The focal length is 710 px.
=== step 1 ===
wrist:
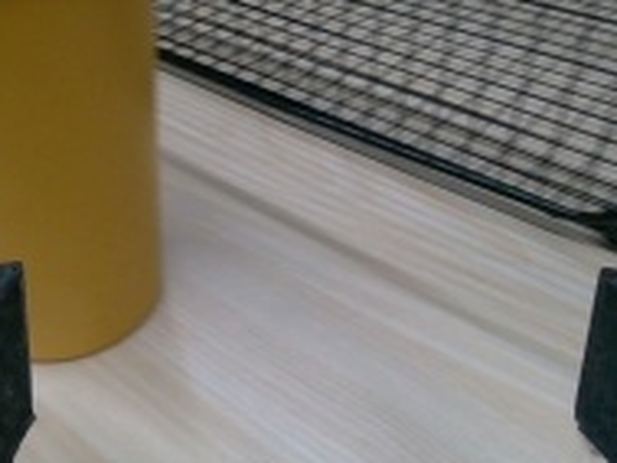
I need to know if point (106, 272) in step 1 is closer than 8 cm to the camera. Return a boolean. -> False
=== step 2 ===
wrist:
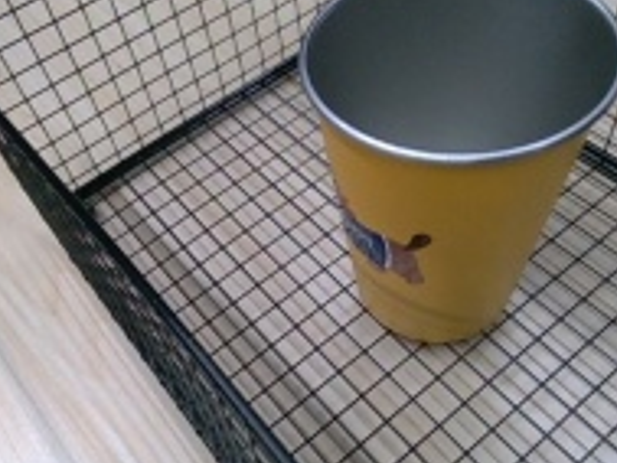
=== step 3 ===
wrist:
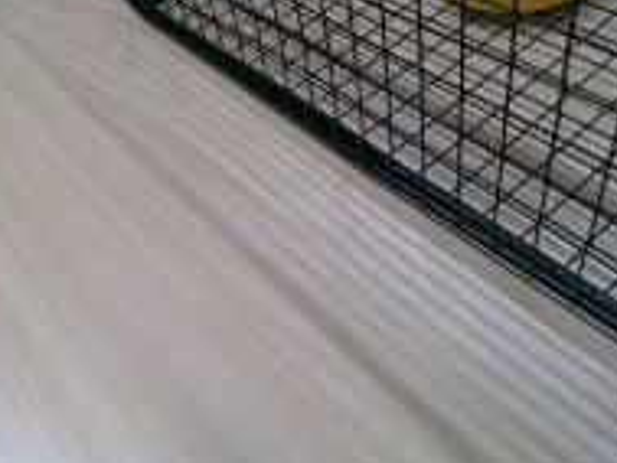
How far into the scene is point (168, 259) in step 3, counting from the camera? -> 23.3 cm
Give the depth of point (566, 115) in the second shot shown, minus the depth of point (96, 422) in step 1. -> 5.6 cm
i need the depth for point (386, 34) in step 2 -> 24.2 cm
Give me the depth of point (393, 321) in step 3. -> 20.5 cm
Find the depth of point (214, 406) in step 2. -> 18.3 cm
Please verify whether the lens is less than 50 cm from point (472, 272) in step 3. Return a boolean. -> True
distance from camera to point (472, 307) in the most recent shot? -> 20.4 cm
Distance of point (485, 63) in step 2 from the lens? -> 25.0 cm
